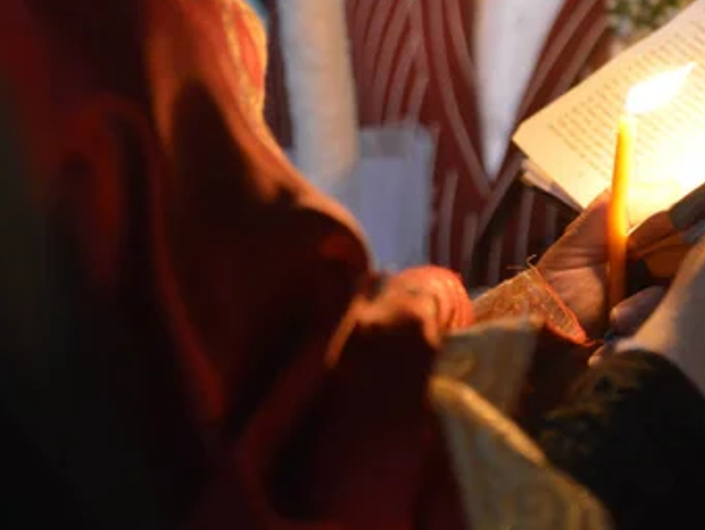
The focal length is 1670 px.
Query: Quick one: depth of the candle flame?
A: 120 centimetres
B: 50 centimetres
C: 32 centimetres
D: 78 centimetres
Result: D
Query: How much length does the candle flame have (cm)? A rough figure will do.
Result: 4 centimetres
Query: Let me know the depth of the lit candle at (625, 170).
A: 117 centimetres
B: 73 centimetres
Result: B
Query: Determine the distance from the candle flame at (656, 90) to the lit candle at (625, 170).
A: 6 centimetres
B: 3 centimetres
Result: A
